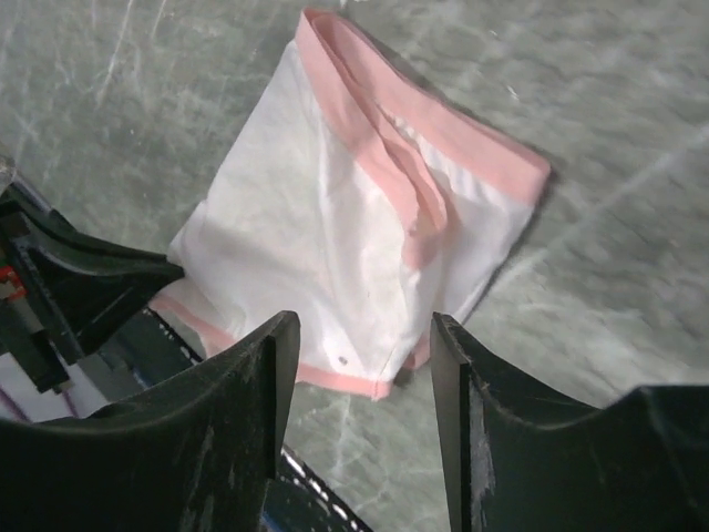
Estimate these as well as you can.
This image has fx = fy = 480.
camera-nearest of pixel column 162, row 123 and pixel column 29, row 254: pixel column 29, row 254
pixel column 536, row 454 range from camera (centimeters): 4.9
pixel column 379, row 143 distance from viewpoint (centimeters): 21.3
